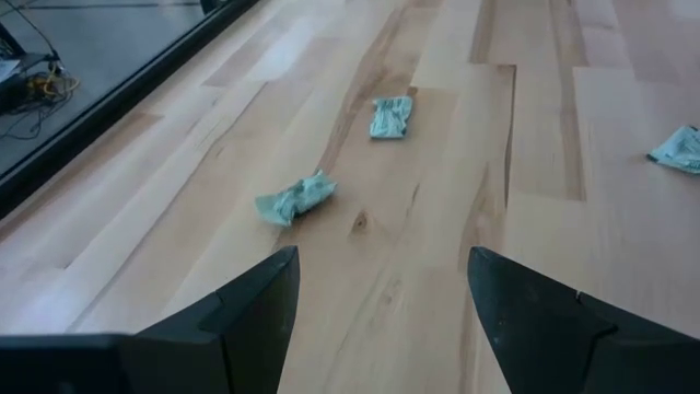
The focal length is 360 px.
Need to know if the spot at pixel (243, 216) is further from the camera than the spot at pixel (606, 281). Reply YES or NO. Answer: YES
what is distance of the spot at pixel (394, 276) to the camera
Give it in centimetres. Answer: I'd estimate 19.3 cm.
From this vantage point, how far off is the spot at pixel (212, 93), in centimetres? Answer: Estimated at 35.4 cm.
